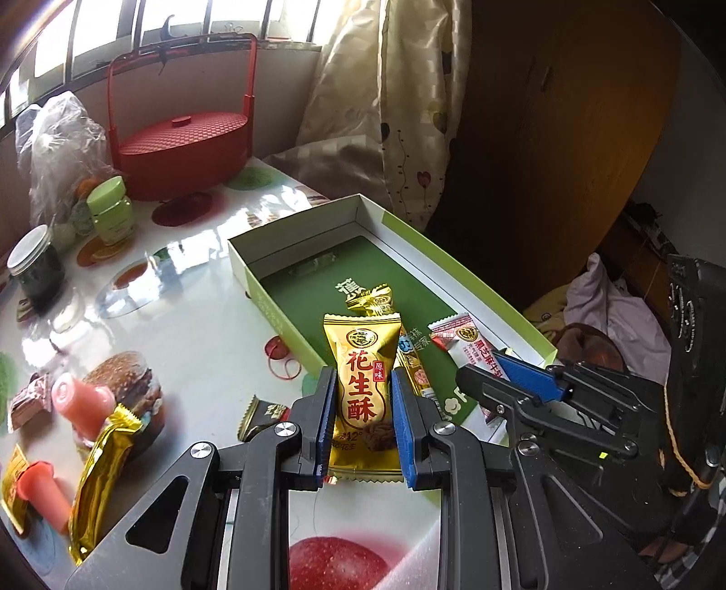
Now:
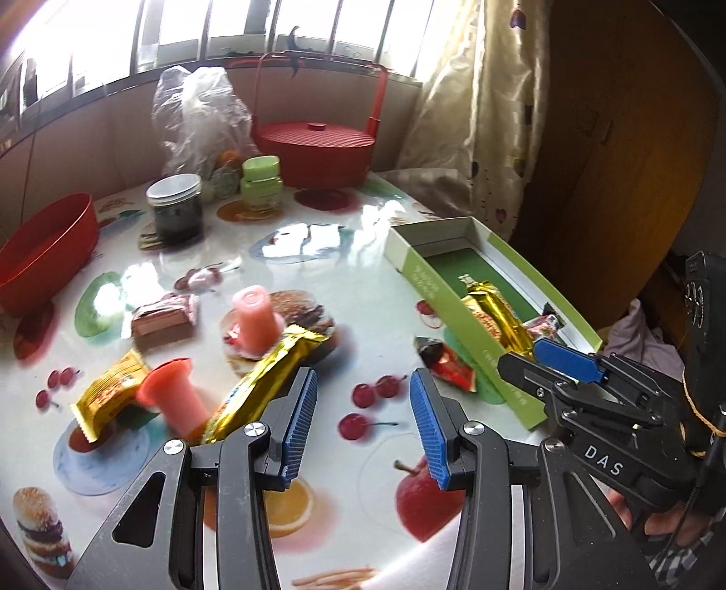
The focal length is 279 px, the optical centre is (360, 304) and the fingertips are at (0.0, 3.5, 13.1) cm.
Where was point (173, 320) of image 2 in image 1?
[35, 408]
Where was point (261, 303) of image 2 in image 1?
[69, 397]
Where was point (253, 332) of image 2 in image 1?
[82, 421]
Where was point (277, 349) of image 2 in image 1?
[95, 445]
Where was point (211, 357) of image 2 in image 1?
[67, 447]
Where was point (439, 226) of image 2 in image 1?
[316, 214]
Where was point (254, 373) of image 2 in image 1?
[81, 476]
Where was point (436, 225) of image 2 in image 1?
[312, 214]
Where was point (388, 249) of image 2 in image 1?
[234, 268]
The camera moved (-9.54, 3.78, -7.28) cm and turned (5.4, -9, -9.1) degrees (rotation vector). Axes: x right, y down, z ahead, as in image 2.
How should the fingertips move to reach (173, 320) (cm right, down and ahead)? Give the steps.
In image 1: (35, 408)
Lens distortion: too large to triangulate
Depth by eye ≈ 19.1 cm
Right of the camera ≈ -15.3 cm
Down from the camera ≈ 1.3 cm
Offset = (right, down, depth) - fingertips = (-15.3, 1.3, 19.1) - (0.0, 3.5, 13.1) = (-15.3, -2.2, 6.0) cm
If I closed now, would that point be between the fingertips? no
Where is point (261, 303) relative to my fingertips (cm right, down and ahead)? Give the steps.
In image 1: (69, 397)
Lens distortion: too large to triangulate
Depth by eye ≈ 18.0 cm
Right of the camera ≈ -6.7 cm
Down from the camera ≈ -0.1 cm
Offset = (right, down, depth) - fingertips = (-6.7, -0.1, 18.0) - (0.0, 3.5, 13.1) = (-6.7, -3.6, 4.9) cm
If I closed now, would that point be between the fingertips? no
